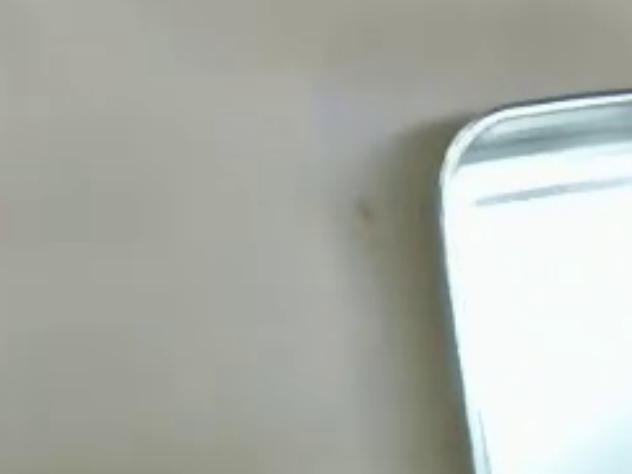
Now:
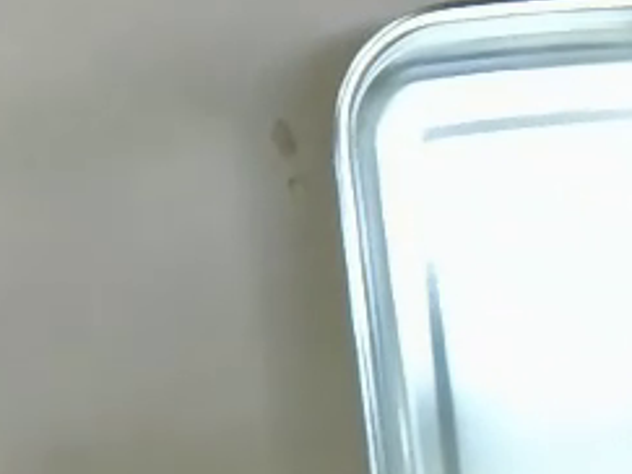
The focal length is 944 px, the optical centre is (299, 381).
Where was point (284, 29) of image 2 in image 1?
[359, 126]
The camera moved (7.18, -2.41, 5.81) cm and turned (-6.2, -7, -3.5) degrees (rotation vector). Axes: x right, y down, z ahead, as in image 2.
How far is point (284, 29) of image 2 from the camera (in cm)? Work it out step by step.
Match in image 1: (359, 126)
Lens distortion: too large to triangulate
Estimated depth ≈ 25.4 cm
